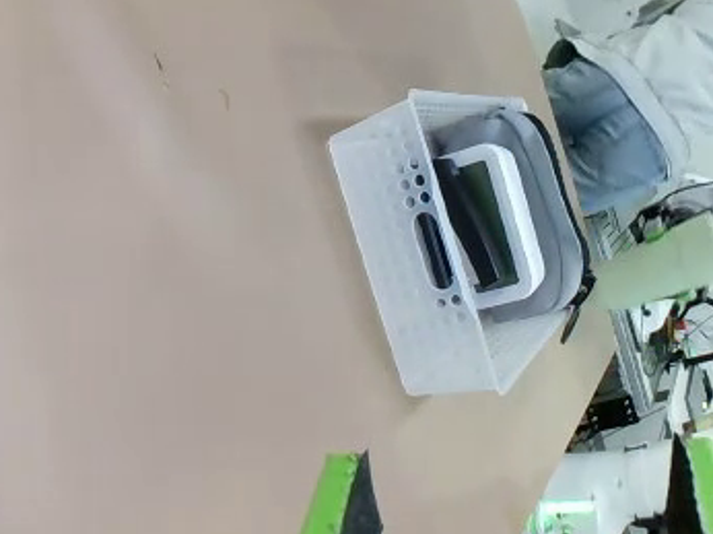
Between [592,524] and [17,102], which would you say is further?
[592,524]

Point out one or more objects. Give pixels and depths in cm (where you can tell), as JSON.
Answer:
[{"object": "cup", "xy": [660, 264]}, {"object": "basket", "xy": [423, 264], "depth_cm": 49.7}]

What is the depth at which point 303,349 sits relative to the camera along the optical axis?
0.444m

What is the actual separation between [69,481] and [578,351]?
0.752 m

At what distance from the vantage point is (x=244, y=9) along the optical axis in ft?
1.521

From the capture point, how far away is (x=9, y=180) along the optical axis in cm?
28.9

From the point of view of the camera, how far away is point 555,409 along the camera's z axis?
0.797 metres

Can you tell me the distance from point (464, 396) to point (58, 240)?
393mm

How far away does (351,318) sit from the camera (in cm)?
49.4

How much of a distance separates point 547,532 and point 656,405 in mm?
1168

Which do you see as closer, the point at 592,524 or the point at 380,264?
the point at 380,264

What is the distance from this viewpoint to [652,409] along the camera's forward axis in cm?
197.0

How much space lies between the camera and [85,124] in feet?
1.091

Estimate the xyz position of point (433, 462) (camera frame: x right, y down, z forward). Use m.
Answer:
(0.055, 0.145, 0.540)

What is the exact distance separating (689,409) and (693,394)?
9.7 centimetres

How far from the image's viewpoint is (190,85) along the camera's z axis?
15.88 inches

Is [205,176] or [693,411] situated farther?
[693,411]

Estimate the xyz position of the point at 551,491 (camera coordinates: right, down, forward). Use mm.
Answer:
(275, 327, 1021)
